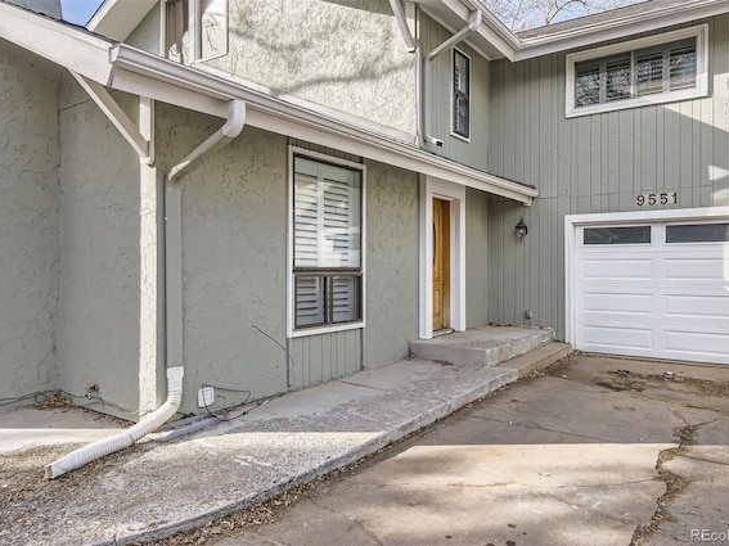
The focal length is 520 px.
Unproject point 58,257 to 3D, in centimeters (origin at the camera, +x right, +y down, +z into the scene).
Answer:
(-293, -15, 496)

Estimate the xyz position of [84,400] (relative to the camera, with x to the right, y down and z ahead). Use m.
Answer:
(-2.54, 1.15, 4.69)

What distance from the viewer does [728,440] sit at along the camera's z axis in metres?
4.27

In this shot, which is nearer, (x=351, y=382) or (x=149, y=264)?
(x=149, y=264)

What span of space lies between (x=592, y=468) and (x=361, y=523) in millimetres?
1792

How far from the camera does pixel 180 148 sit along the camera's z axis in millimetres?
4170

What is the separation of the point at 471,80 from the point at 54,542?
7936 mm

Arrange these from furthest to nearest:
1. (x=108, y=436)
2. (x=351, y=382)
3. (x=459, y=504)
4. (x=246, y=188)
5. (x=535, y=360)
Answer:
(x=535, y=360), (x=351, y=382), (x=246, y=188), (x=108, y=436), (x=459, y=504)

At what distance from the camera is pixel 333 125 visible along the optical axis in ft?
15.2

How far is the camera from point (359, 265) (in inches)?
237

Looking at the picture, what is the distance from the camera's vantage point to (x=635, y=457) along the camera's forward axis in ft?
12.6

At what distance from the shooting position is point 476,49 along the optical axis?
27.3 feet

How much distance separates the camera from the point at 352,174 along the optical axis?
19.5ft

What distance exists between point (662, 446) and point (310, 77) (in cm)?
594

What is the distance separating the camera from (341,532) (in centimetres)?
275

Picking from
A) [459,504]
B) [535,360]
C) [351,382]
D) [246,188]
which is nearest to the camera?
[459,504]

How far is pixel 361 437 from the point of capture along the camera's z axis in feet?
12.7

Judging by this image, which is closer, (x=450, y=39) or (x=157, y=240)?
(x=157, y=240)

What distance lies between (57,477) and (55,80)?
377 cm

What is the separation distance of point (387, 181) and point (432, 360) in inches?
91.3

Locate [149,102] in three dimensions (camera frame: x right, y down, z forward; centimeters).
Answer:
(-163, -130, 394)

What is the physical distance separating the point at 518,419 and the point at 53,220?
4.76 m
